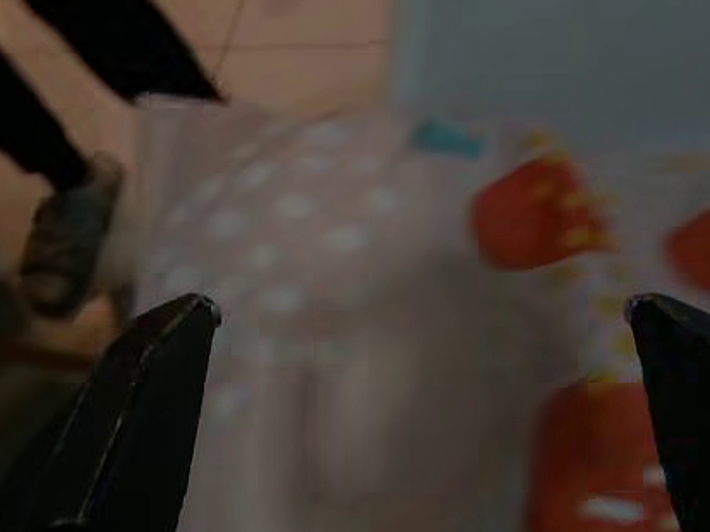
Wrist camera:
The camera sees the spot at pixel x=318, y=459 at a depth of 246 millimetres.
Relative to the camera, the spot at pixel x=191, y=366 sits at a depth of 101 millimetres.
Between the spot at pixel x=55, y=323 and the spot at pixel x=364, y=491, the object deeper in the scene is the spot at pixel x=55, y=323.
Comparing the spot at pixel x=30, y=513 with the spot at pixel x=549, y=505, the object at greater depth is the spot at pixel x=549, y=505.
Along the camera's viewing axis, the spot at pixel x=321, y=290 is 278 millimetres out.
